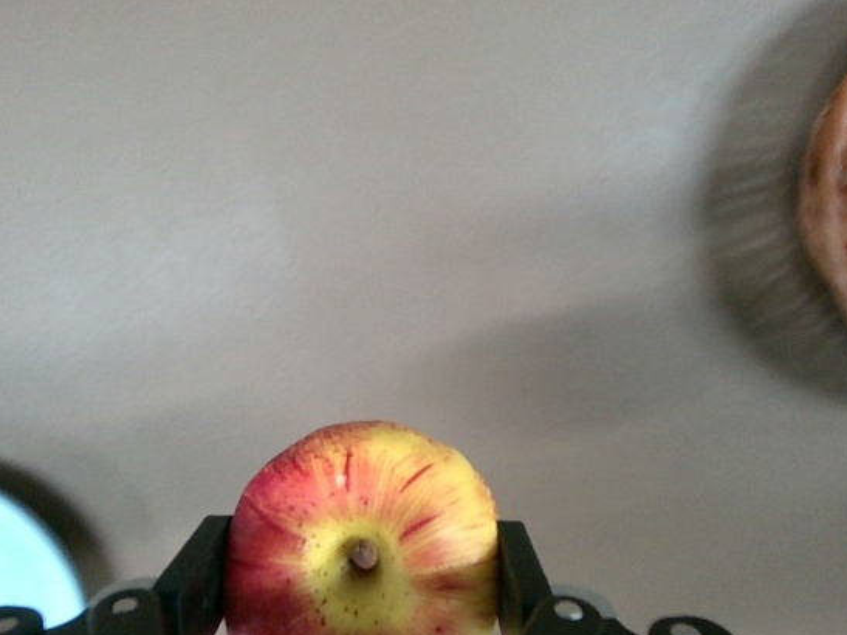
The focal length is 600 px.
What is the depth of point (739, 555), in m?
0.375
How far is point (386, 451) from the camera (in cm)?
13.5
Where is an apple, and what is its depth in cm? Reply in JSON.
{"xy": [360, 580], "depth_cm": 12.8}
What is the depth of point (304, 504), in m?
0.131
